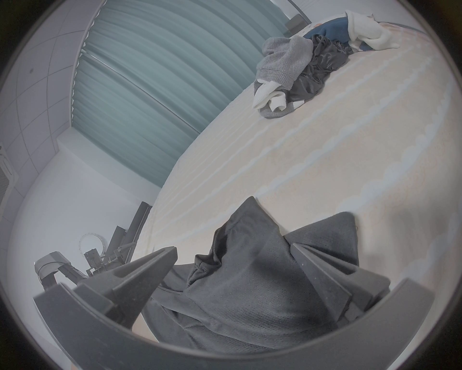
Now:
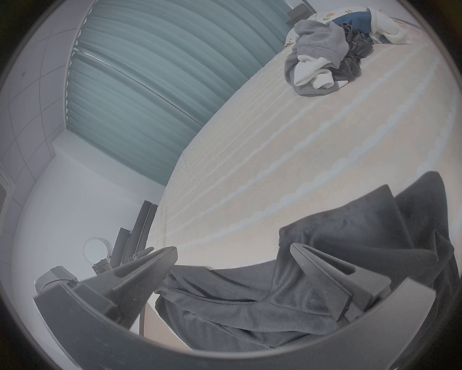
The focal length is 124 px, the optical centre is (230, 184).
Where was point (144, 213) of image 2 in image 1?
[141, 214]
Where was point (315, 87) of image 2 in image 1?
[272, 109]
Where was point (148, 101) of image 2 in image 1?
[150, 107]
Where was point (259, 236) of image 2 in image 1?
[198, 242]
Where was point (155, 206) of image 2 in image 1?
[150, 207]
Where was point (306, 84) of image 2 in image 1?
[264, 107]
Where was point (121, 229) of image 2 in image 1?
[117, 227]
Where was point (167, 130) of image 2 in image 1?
[167, 136]
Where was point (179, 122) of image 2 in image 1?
[178, 129]
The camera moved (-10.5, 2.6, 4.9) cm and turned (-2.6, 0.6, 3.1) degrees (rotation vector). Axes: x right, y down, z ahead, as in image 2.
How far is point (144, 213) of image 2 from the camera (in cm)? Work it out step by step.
Same point in image 1: (141, 214)
Lens distortion: too large to triangulate
Depth ≈ 194.7 cm
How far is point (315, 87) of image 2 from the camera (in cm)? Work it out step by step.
Same point in image 1: (272, 109)
Lens distortion: too large to triangulate
Depth ≈ 19.2 cm
